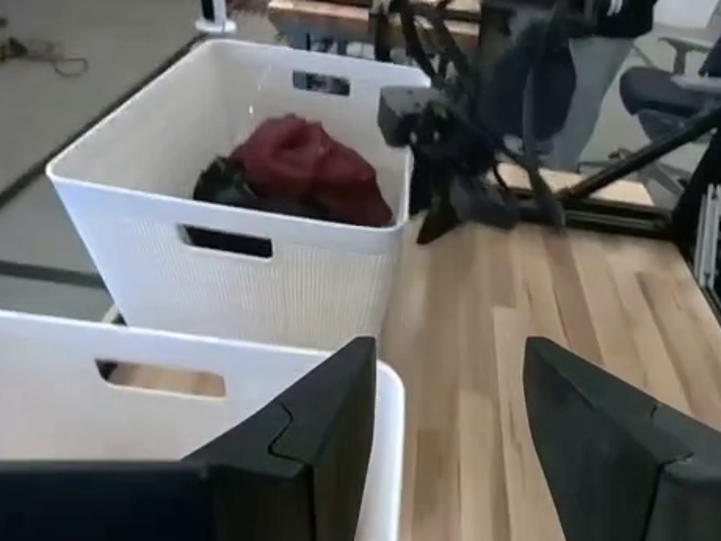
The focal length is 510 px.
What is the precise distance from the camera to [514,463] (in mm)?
486

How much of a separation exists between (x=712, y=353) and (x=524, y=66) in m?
0.501

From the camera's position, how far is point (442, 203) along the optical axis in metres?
0.435

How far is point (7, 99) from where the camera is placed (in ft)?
9.223

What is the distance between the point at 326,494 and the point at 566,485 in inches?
1.67

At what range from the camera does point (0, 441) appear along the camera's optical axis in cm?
37.7

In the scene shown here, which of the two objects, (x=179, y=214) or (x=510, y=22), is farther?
(x=179, y=214)

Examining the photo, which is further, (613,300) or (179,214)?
(613,300)

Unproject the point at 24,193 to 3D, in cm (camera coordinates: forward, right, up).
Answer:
(219.5, -136.0, 31.3)

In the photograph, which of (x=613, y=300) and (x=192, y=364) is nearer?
(x=192, y=364)

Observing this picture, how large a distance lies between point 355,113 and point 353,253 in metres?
0.338

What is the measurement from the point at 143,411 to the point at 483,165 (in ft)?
1.039

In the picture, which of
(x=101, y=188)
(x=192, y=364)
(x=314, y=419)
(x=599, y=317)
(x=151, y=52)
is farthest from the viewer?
(x=151, y=52)

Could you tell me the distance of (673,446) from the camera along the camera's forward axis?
0.059m

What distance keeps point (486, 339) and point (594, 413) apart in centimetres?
55.4

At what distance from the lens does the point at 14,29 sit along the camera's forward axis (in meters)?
3.502

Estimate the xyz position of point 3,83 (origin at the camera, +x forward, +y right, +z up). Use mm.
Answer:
(2931, -1918, 1010)

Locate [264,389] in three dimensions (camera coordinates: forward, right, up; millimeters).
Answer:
(321, -59, -74)

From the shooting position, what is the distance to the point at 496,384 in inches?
21.91

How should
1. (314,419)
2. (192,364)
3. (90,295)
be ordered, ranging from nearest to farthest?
(314,419)
(192,364)
(90,295)

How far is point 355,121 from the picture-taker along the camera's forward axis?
0.712m

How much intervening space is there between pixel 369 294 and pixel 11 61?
3577 mm

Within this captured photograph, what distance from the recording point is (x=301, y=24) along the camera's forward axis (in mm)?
1649
